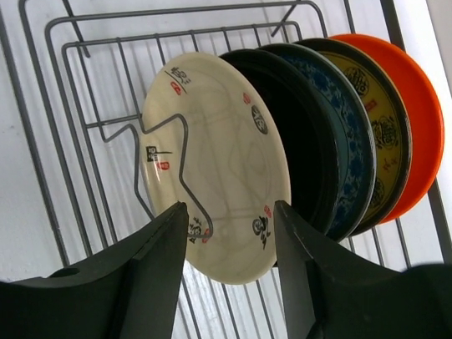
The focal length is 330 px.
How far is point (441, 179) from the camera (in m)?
0.411
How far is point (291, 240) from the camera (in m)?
0.100
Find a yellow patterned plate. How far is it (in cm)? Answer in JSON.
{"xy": [377, 91], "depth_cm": 21.1}
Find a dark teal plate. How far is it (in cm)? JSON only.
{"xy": [343, 106], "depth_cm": 19.4}
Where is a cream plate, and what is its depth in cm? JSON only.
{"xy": [202, 108], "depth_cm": 20.9}
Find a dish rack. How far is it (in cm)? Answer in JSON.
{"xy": [226, 323], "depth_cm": 29.7}
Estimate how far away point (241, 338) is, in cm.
30.1
